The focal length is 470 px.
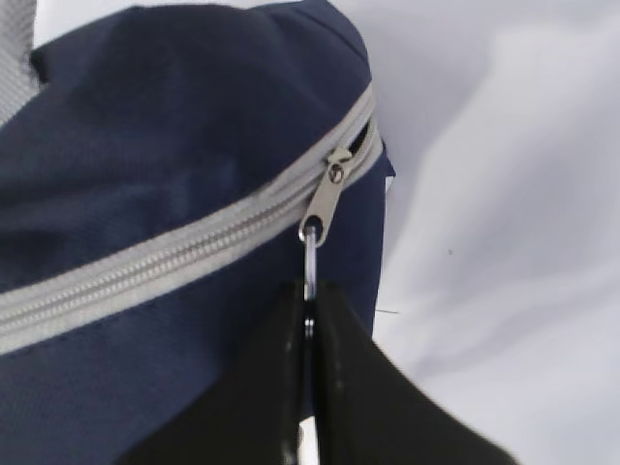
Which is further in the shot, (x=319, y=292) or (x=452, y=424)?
(x=319, y=292)

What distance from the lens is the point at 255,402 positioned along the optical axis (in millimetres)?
70

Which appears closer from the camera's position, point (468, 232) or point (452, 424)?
point (452, 424)

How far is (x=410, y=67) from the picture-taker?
30.2cm

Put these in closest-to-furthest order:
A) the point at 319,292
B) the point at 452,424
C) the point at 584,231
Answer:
the point at 452,424 → the point at 319,292 → the point at 584,231

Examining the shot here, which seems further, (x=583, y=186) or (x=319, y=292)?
(x=583, y=186)

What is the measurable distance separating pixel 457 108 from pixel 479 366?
155 mm

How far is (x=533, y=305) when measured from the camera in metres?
0.274

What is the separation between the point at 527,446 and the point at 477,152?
6.77 inches

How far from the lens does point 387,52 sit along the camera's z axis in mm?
307

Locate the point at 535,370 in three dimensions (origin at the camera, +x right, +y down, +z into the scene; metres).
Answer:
(0.127, 0.089, 0.273)

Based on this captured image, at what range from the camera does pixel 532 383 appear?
0.274m

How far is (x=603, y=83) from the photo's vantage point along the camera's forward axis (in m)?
0.265

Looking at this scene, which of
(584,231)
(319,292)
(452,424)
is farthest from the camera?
(584,231)

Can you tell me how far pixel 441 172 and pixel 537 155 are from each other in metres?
0.054

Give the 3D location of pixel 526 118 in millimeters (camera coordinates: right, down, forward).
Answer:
(124, -56, 278)

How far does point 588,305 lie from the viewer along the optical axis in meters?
0.265

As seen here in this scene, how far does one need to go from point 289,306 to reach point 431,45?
0.806ft

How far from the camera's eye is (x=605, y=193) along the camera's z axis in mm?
263

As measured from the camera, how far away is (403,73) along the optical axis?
303 mm

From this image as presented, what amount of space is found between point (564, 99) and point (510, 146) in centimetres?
3.8

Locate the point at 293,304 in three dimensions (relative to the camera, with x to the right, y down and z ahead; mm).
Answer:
(-4, 20, 103)

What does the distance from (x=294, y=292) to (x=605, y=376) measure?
23.5 cm
